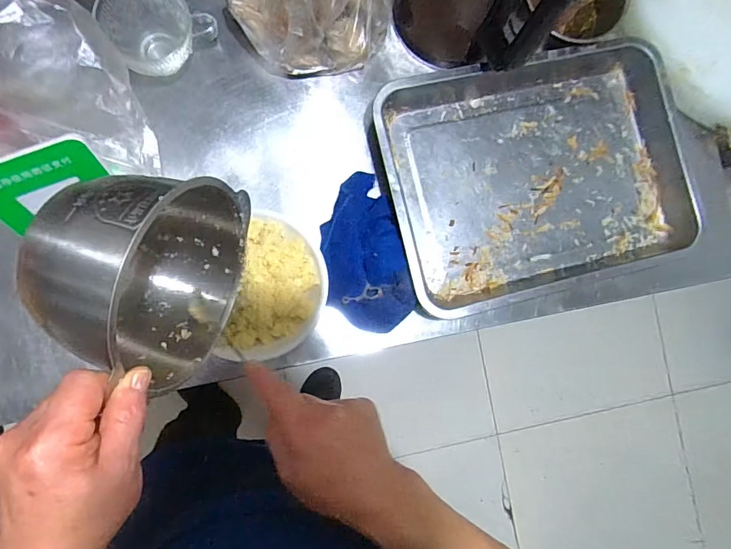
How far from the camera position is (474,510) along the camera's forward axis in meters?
1.460

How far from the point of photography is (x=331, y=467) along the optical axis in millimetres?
337

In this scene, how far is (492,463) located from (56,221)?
1433 millimetres

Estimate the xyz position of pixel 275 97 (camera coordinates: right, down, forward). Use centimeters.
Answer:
(-11.5, -22.5, 57.8)

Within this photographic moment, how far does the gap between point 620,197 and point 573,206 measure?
0.070m

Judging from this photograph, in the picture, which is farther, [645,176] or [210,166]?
[645,176]

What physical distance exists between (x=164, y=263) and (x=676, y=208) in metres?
0.642

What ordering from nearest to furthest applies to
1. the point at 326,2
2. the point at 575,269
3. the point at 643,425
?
the point at 326,2
the point at 575,269
the point at 643,425

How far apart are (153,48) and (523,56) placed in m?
0.437

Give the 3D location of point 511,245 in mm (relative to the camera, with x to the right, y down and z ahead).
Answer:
(192, -38, 601)

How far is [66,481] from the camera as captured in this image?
251mm

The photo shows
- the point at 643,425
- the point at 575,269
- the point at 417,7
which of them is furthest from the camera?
the point at 643,425

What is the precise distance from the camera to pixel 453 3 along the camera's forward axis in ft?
1.740

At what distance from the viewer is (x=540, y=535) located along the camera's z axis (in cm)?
212.2

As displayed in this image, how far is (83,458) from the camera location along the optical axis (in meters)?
0.260

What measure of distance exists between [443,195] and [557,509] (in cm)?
201.2

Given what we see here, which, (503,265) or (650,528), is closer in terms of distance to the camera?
(503,265)

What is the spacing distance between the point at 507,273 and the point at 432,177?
15.8cm

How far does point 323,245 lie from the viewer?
1.819 ft

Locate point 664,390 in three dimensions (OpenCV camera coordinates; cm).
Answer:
(100.1, 38.8, 152.6)

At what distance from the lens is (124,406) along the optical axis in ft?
0.962

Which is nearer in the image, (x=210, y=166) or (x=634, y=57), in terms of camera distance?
(x=210, y=166)

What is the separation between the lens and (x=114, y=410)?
290 millimetres
